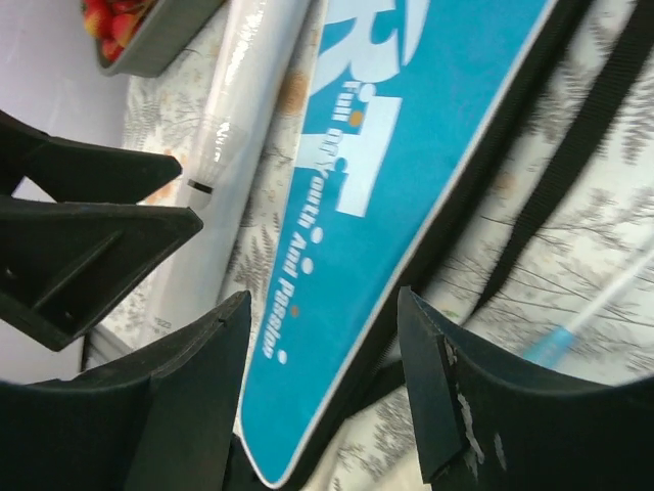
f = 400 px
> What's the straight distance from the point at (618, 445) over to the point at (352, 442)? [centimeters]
29.4 cm
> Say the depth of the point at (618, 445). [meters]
0.041 m
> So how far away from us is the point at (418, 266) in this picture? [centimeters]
23.9 cm
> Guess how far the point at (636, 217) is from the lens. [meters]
0.198 m
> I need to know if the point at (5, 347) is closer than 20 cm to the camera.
no
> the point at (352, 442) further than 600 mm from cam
no
